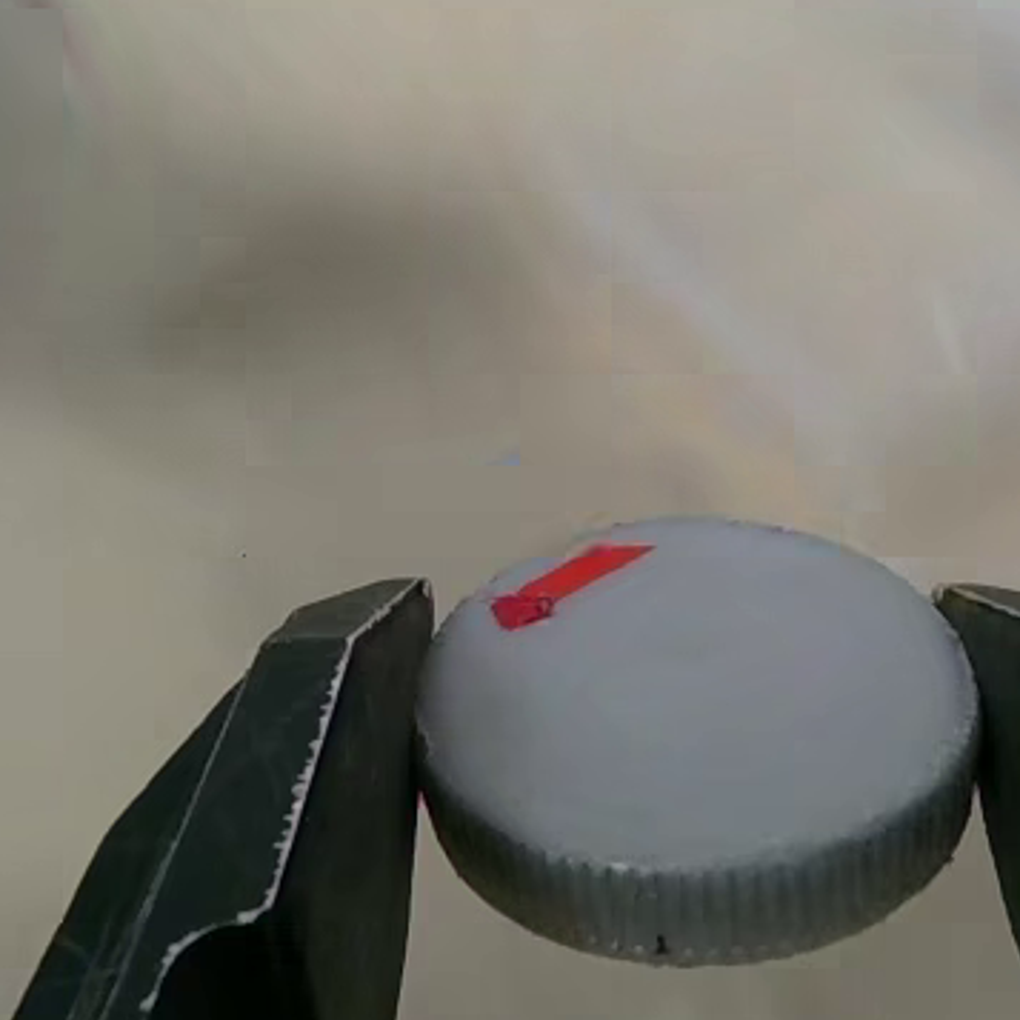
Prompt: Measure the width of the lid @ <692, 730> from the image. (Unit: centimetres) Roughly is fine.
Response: It's about 4 cm across.

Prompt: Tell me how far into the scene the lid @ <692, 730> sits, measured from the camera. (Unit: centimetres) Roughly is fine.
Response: Estimated at 9 cm.

